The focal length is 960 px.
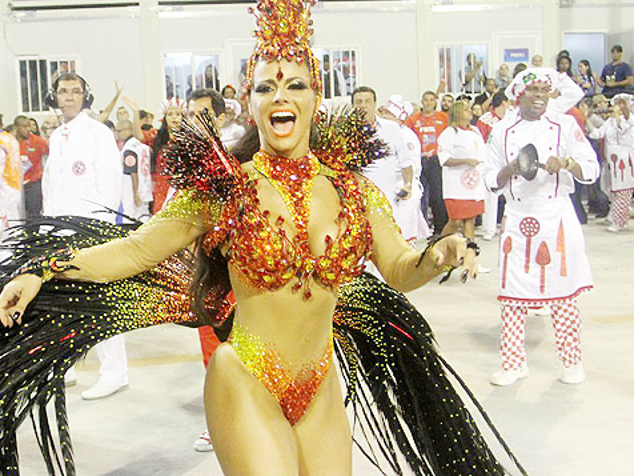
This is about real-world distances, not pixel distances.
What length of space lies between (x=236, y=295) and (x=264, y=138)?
1.54ft

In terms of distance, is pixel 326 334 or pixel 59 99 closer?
pixel 326 334

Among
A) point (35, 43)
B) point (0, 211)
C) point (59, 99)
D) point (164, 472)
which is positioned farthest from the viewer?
point (35, 43)

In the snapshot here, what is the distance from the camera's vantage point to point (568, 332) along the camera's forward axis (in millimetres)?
5927

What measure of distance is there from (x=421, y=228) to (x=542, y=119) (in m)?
3.73

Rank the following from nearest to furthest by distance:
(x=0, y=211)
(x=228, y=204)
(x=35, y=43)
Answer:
(x=228, y=204)
(x=0, y=211)
(x=35, y=43)

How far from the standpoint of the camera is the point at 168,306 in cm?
299

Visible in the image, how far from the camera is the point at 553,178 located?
19.2ft

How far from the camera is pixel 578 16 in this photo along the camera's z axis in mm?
20474

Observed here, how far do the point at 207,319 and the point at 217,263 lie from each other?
0.19 metres

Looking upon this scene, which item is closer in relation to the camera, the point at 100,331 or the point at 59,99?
the point at 100,331

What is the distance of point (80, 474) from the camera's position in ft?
15.7

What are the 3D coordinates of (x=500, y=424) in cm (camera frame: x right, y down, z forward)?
(99, 101, 525)

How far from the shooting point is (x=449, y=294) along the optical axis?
9248mm

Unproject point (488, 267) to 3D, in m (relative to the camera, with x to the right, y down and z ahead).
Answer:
(1.87, 0.32, 10.60)

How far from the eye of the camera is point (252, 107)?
2.86 meters

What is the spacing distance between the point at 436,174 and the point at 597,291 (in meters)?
4.11

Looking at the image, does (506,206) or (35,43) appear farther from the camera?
(35,43)

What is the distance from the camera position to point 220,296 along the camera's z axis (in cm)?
298

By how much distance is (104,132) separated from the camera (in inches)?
234

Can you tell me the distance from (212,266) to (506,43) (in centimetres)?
1816

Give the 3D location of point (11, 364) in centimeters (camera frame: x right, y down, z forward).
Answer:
(-89, 37, 275)

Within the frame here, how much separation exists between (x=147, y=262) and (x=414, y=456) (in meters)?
1.05
